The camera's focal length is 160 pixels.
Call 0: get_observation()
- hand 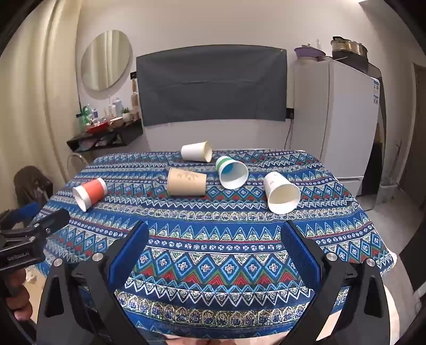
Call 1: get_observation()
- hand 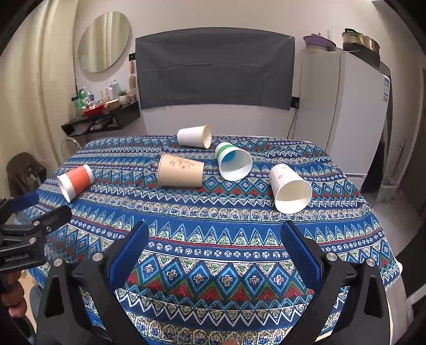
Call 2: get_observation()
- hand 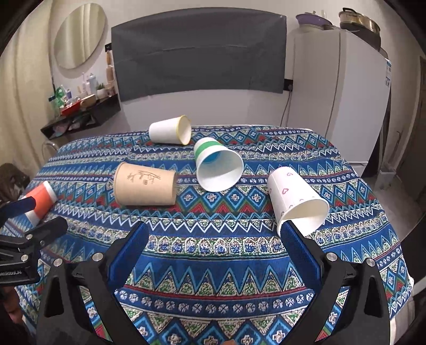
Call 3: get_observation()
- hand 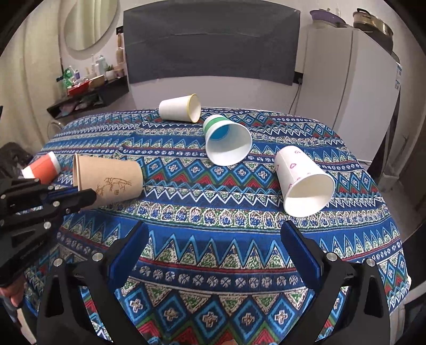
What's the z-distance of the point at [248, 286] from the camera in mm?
Approximately 137 mm
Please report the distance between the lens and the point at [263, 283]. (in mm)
Approximately 138 mm
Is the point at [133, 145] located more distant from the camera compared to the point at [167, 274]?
Yes
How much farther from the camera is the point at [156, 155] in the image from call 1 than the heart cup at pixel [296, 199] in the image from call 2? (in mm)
307 mm
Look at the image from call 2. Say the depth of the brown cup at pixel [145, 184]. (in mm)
Approximately 211 mm
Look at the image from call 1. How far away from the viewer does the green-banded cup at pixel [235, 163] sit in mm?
Approximately 409 mm
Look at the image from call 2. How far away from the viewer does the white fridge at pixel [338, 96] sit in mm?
Approximately 516 mm
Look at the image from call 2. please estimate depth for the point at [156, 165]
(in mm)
Approximately 332 mm
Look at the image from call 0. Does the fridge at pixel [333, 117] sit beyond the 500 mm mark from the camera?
Yes
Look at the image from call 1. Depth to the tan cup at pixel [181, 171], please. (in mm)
Approximately 313 mm
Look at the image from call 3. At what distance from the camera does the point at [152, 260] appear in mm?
Approximately 155 mm
